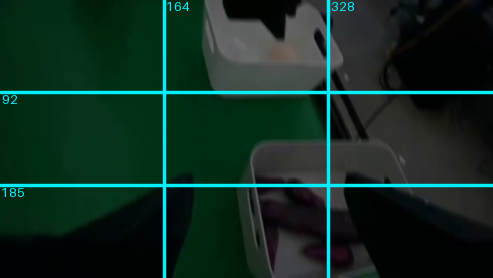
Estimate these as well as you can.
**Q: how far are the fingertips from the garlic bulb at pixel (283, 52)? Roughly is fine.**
384 mm.

